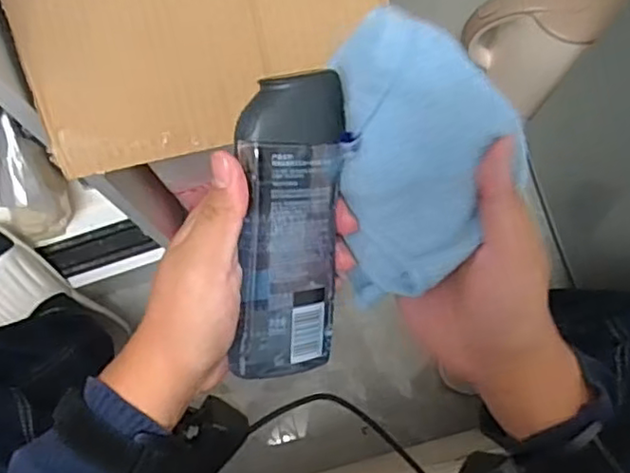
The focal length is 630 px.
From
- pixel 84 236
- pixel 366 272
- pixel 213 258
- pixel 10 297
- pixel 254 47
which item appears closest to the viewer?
pixel 213 258

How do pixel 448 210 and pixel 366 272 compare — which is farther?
pixel 366 272

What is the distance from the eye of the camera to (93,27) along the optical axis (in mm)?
411

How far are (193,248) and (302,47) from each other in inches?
6.83

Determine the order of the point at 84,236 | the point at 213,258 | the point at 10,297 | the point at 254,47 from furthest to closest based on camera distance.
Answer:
the point at 84,236
the point at 10,297
the point at 254,47
the point at 213,258

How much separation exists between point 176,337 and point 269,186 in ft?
0.305

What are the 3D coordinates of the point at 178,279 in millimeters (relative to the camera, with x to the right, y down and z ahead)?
(-69, 22, 323)

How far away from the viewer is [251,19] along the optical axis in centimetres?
41.6

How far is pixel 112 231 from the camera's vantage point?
923mm

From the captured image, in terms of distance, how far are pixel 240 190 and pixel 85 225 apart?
652 mm

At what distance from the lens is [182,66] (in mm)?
423

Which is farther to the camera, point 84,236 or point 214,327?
point 84,236

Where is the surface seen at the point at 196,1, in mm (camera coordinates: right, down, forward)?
(-76, -152, 410)

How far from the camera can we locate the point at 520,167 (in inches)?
13.49

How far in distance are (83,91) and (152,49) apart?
0.173ft

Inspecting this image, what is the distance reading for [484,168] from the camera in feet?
1.106

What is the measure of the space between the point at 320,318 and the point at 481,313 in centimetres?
9.2

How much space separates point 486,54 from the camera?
1012mm

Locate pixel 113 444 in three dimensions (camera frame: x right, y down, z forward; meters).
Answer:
(-0.106, 0.109, 0.335)

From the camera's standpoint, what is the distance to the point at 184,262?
12.79 inches

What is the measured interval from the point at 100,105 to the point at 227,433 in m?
0.228

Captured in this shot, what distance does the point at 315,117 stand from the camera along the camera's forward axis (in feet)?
1.147

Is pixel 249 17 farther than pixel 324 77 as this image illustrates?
Yes
